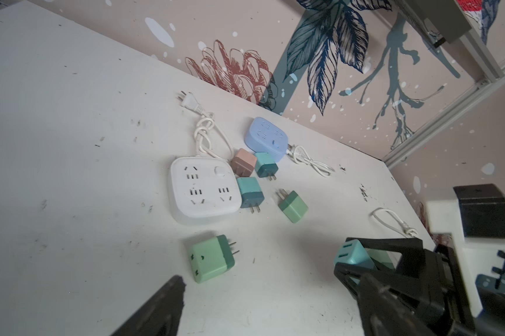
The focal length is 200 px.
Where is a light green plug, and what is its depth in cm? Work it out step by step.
Location: (210, 258)
Endpoints: (191, 265), (231, 251)
Size in pixels = √((231 - 191)² + (265 - 251)²) = 42 px
Real size ≈ 5.0 cm
Depth = focal length · real size / size in pixels = 200 · 5.0 / 42 = 23.8 cm
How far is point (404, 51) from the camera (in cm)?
57.1
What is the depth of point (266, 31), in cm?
48.4
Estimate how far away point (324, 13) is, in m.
0.48
